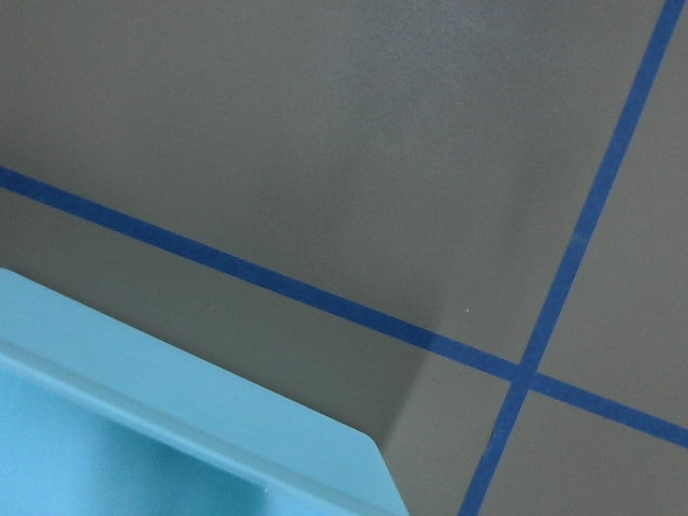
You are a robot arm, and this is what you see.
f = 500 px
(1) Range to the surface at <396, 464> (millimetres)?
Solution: 262 millimetres.
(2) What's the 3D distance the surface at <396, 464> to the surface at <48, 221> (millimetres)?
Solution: 220 millimetres.
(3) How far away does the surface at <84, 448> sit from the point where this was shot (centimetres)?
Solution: 25.6 centimetres.
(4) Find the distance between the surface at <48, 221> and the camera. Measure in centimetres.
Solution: 25.3 centimetres.
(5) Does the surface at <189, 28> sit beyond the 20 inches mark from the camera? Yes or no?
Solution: No.
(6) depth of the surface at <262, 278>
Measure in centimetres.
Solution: 25.6 centimetres.
